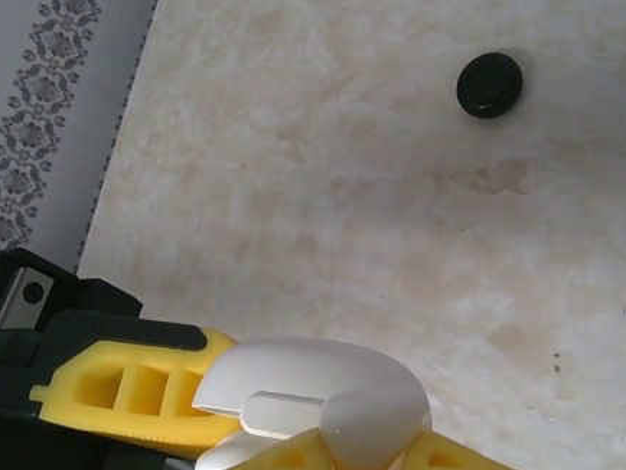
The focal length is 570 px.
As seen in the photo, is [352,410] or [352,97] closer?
[352,410]

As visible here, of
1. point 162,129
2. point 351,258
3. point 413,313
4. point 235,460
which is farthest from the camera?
point 162,129

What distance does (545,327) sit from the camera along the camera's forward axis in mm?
354

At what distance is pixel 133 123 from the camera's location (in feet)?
2.365

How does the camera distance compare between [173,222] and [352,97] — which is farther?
[173,222]

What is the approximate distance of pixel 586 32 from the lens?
38.4cm

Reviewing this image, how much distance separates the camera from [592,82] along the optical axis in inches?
14.70

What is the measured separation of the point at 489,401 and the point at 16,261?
0.989 feet

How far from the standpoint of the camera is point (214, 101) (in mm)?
630

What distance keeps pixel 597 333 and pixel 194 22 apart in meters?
0.573

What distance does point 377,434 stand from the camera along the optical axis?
7.9cm

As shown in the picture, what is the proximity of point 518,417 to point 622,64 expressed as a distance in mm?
244

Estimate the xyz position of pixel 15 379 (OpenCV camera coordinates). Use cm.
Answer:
(-6.8, 3.3, 13.5)

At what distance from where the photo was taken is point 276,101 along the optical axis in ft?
1.863

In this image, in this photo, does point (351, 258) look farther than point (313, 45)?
No

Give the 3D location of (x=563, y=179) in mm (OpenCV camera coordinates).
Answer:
(169, -38, 369)

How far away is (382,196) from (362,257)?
0.170 ft

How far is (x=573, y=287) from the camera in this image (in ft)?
1.144

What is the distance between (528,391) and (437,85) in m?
0.246

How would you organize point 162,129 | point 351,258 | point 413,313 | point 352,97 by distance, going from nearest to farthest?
point 413,313, point 351,258, point 352,97, point 162,129

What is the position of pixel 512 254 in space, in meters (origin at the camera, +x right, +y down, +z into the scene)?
(0.137, 0.013, 0.379)

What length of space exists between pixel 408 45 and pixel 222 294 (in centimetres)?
28.3

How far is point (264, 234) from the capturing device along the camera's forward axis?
53.3cm
